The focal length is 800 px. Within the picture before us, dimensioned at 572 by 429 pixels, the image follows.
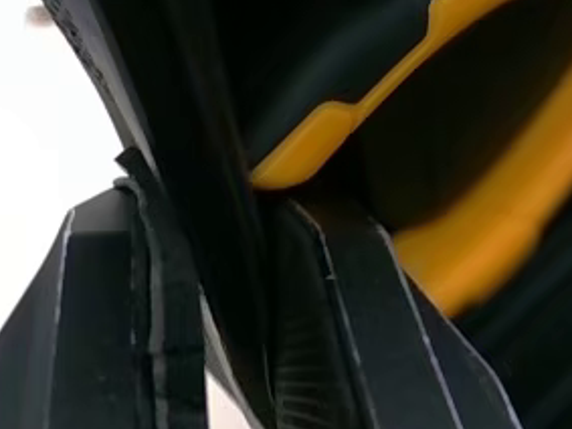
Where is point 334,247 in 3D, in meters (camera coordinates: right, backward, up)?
(0.004, -0.076, -0.003)

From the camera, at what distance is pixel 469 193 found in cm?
10.4

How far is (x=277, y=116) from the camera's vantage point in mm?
79

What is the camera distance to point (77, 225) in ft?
0.254

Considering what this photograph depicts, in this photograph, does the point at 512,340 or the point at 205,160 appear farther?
the point at 512,340

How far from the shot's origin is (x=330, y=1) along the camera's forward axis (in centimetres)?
8.5

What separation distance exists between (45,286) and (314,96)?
3.2cm

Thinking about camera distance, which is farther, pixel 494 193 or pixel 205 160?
pixel 494 193

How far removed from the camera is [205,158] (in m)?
0.069

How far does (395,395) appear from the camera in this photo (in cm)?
6.2

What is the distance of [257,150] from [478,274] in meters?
0.035

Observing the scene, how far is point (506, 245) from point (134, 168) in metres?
0.047

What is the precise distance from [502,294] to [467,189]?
14mm

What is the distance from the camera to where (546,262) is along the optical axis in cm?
10.2

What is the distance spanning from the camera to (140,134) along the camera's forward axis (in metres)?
0.069

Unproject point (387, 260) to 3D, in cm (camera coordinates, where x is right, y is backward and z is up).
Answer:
(0.9, -7.6, -0.4)

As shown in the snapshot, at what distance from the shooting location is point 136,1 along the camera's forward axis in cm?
6.2

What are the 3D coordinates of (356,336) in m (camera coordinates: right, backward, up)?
(0.006, -0.065, -0.010)

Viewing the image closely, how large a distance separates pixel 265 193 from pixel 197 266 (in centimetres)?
1.2
